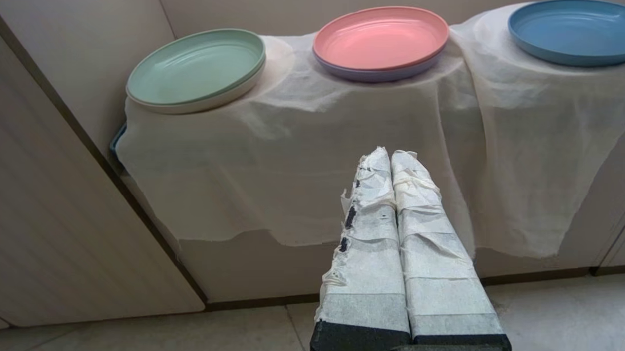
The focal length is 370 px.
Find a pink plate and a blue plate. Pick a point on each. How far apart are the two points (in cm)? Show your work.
Pink plate: at (387, 37), depth: about 58.0 cm
Blue plate: at (577, 32), depth: about 56.3 cm
Offset across the image: about 29.1 cm
Depth offset = 58.0 - 56.3 = 1.7 cm
Distance = sqrt(offset across the image^2 + depth offset^2) = sqrt(29.1^2 + 1.7^2) = 29.1 cm
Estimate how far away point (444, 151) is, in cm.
50.6
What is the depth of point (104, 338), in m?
0.808
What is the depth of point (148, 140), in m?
0.487
